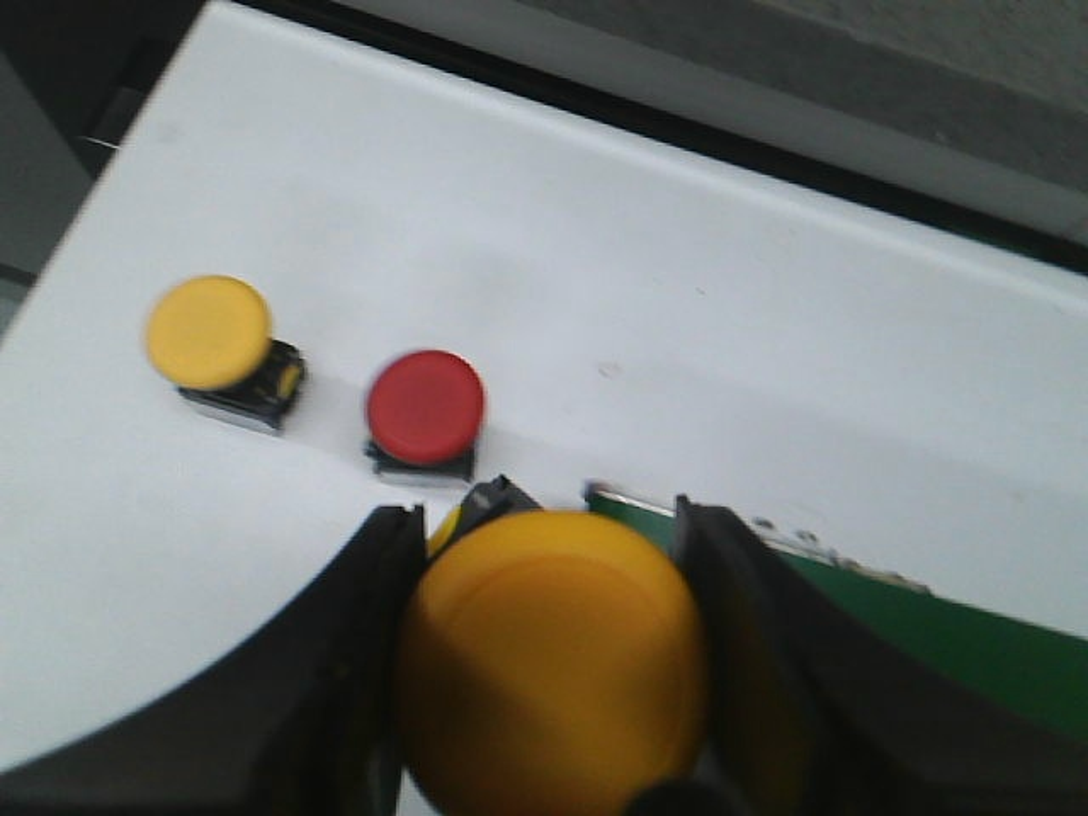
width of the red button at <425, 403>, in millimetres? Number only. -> 36
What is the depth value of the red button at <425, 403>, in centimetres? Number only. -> 26.1
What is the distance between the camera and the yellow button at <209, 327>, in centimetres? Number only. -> 26.1
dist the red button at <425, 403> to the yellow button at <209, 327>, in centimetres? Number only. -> 7.1
